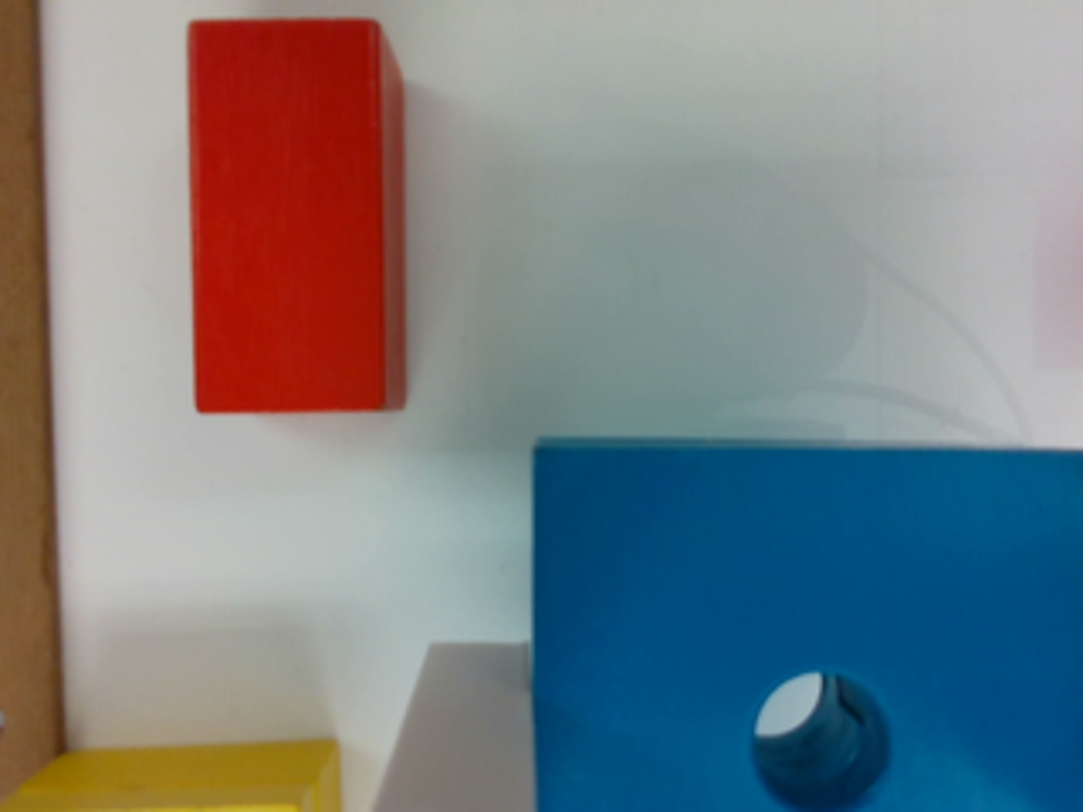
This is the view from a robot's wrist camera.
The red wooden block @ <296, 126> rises 0.03 meters from the table.
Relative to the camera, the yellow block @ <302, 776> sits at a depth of 0.17 meters.
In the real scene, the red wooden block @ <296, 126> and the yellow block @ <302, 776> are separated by 0.10 meters, point to point.
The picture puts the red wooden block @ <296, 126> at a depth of 0.15 meters.
